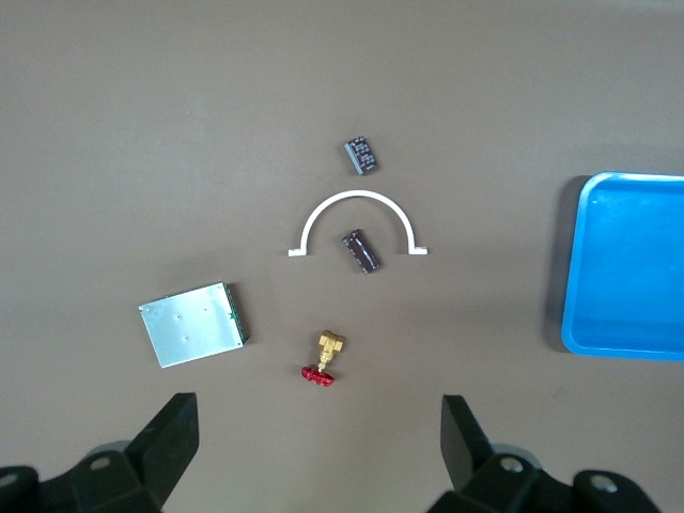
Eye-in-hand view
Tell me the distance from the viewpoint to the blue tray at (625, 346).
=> From the viewpoint of this photo, the blue tray at (625, 346) is 0.607 m away.
